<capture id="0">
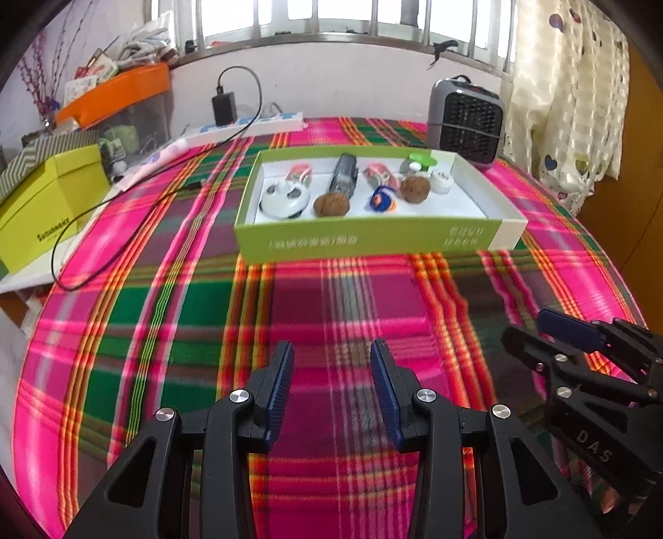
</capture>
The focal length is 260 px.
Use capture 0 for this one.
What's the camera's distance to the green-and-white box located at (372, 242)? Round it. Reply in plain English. Relative to the camera, the green-and-white box located at (372, 242) sits at a depth of 17 cm.
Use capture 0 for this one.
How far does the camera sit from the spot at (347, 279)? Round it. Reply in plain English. Looking through the camera, the spot at (347, 279) is about 17 cm away.
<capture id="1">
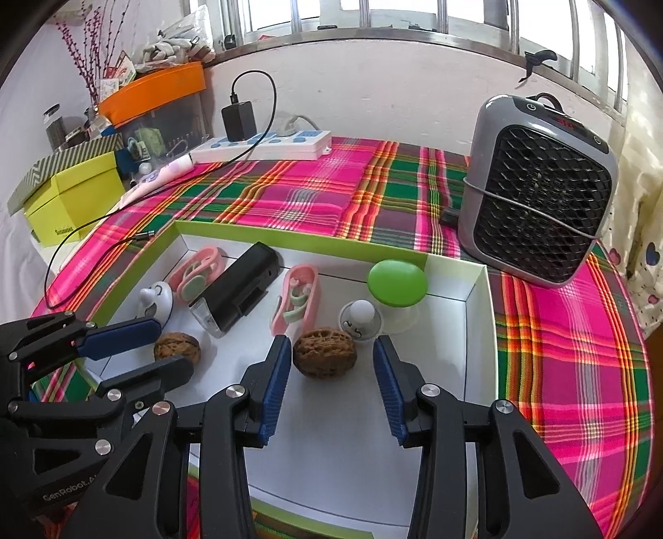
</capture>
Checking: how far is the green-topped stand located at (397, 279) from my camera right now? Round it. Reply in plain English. Judging by eye, the green-topped stand located at (397, 279) is 13 cm from the camera.
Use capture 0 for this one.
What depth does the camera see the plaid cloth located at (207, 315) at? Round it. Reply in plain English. The range from the camera to the plaid cloth located at (207, 315) is 15 cm.
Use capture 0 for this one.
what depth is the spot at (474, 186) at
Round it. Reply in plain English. In camera coordinates, the spot at (474, 186) has a depth of 24 cm.
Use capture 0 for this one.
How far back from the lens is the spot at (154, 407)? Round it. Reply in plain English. The spot at (154, 407) lies at roughly 11 cm from the camera.
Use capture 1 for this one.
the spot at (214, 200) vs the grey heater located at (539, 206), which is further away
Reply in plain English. For the spot at (214, 200) versus the grey heater located at (539, 206), the deeper object is the spot at (214, 200).
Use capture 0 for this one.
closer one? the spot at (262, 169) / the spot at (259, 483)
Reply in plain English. Looking at the spot at (262, 169) and the spot at (259, 483), the camera sits closer to the spot at (259, 483).
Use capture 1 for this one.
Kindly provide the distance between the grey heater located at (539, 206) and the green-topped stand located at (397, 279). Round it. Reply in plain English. A string stretched from the grey heater located at (539, 206) to the green-topped stand located at (397, 279) would measure 11 cm.
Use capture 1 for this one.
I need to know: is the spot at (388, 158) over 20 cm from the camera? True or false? True
